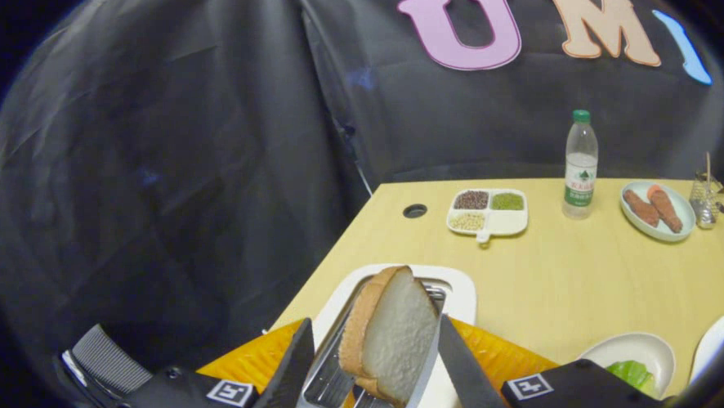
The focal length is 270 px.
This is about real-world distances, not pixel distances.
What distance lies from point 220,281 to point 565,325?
31.88 inches

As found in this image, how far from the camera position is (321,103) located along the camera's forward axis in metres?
0.78

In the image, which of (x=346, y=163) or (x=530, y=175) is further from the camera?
(x=346, y=163)

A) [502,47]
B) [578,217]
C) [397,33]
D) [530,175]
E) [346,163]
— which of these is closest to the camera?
[578,217]

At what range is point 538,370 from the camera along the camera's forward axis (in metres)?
0.06

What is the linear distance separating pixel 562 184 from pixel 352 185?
2.151ft

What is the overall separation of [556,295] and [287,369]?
37.1 centimetres

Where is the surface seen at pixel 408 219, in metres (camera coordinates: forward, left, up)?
(0.583, -0.103, -0.039)

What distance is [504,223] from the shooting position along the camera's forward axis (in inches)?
17.63

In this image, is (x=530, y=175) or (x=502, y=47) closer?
(x=502, y=47)

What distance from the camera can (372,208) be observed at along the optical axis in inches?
26.61

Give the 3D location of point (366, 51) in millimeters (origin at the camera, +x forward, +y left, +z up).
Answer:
(680, -5, 526)

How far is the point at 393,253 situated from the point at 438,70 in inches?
22.69

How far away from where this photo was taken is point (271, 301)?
0.79 meters

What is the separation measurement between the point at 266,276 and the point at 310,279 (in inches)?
14.71

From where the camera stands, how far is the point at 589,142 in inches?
12.93

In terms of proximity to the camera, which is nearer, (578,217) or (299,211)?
(578,217)

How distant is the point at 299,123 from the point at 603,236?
811 mm

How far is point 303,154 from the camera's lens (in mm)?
767

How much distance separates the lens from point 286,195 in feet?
2.56

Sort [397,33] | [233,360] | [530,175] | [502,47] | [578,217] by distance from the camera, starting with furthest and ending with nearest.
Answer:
[530,175]
[397,33]
[502,47]
[578,217]
[233,360]

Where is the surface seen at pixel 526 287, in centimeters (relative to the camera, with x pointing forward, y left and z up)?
(32.0, -23.9, -13.7)

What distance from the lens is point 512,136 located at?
0.65 meters
